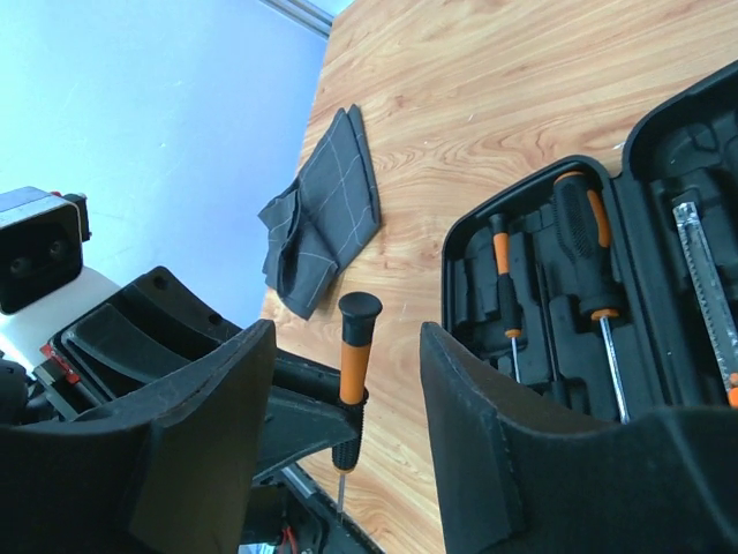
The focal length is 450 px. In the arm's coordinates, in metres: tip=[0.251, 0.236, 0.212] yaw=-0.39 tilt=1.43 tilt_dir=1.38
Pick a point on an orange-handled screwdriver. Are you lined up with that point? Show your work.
Orange-handled screwdriver: at (360, 308)
Spot straight below the gripper: (616, 395)
Gap right in the picture ≈ -0.001 m
Gap up in the picture ≈ 0.010 m
Picture right, in the arm's axes = (cos(yaw), sin(yaw)) = (cos(-0.39), sin(-0.39)) = (0.925, -0.380)
Picture up, in the arm's axes = (-sin(yaw), cos(yaw)) = (0.380, 0.925)
Move = gap right × picture right + gap up × picture up = -0.001 × (0.925, -0.380) + 0.010 × (0.380, 0.925) = (0.003, 0.010) m
Target = tip + move = (0.251, 0.236) + (0.003, 0.010) = (0.254, 0.246) m
Distance to move = √(0.003² + 0.010²) = 0.010 m
Lined up (within 0.02 m)? 0.010 < 0.02, so yes
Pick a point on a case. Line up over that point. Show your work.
Case: at (680, 155)
Spot straight below the gripper: (616, 395)
Gap right in the picture ≈ 0.064 m
Gap up in the picture ≈ 0.129 m
Picture right, in the arm's axes = (cos(yaw), sin(yaw)) = (cos(-0.39), sin(-0.39)) = (0.925, -0.380)
Picture up, in the arm's axes = (-sin(yaw), cos(yaw)) = (0.380, 0.925)
Move = gap right × picture right + gap up × picture up = 0.064 × (0.925, -0.380) + 0.129 × (0.380, 0.925) = (0.108, 0.095) m
Target = tip + move = (0.251, 0.236) + (0.108, 0.095) = (0.359, 0.331) m
Distance to move = √(0.108² + 0.095²) = 0.144 m
Lined up already (within 0.02 m)? 0.144 ≥ 0.02, so no
